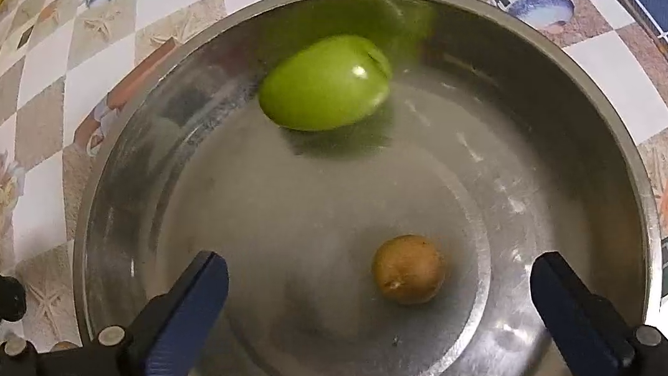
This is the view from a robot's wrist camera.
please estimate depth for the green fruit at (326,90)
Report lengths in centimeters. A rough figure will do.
14

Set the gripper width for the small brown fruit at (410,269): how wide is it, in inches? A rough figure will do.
1

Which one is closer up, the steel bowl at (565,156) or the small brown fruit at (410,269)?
small brown fruit

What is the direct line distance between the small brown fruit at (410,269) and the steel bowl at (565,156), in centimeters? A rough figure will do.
8

